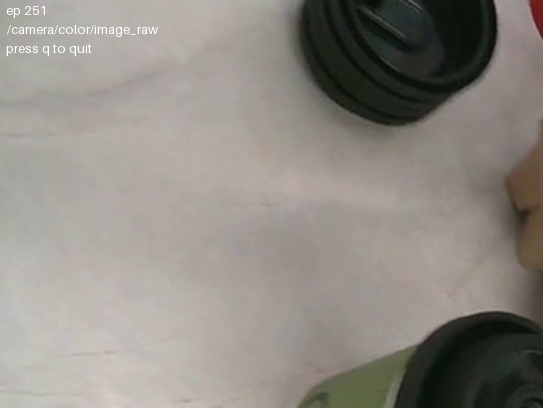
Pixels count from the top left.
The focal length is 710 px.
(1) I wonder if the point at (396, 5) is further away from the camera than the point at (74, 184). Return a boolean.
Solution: true
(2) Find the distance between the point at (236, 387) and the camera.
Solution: about 296 millimetres
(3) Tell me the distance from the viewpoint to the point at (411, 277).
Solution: about 358 millimetres
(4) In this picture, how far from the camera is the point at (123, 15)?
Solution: about 328 millimetres
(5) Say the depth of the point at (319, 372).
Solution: about 316 millimetres
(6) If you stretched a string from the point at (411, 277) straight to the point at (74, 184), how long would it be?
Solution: about 170 millimetres
